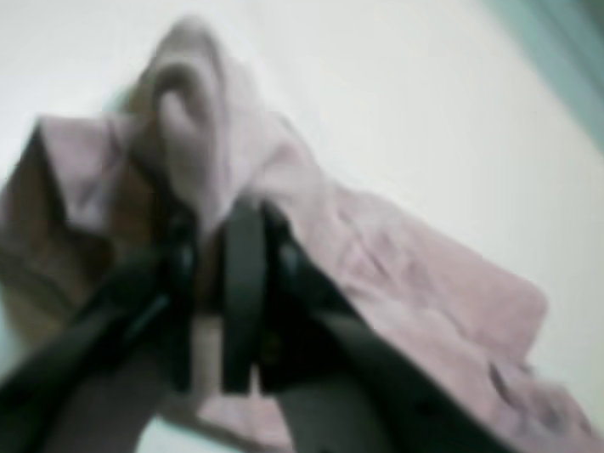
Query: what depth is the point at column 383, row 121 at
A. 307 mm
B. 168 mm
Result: A. 307 mm
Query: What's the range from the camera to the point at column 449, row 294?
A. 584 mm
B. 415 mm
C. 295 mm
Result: C. 295 mm
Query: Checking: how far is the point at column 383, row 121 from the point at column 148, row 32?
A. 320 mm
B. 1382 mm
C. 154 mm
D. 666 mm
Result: C. 154 mm
